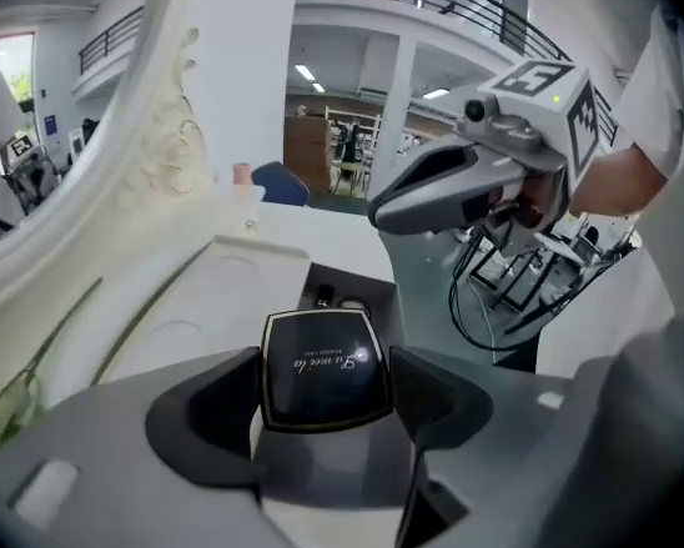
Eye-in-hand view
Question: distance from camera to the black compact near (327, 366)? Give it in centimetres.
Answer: 10.1 centimetres

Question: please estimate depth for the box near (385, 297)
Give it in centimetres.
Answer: 27.7 centimetres

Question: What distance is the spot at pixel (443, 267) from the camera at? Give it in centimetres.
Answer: 196.3 centimetres

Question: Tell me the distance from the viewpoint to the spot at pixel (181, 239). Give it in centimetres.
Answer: 20.2 centimetres

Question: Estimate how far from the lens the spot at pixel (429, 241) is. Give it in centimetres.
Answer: 232.5 centimetres

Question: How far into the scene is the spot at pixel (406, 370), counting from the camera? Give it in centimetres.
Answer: 9.0 centimetres

